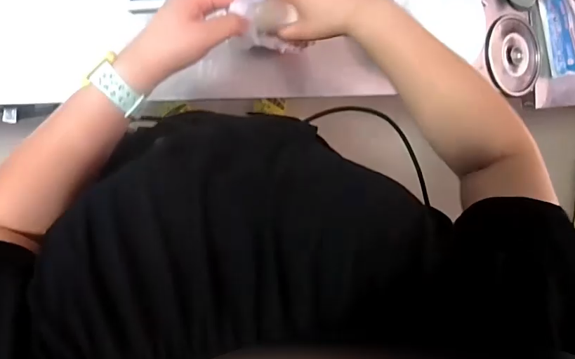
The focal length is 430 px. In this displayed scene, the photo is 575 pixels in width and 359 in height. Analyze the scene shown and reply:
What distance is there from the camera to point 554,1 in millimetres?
718

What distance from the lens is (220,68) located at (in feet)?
2.016

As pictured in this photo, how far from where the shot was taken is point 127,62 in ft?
1.169

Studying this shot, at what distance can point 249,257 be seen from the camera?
0.243m
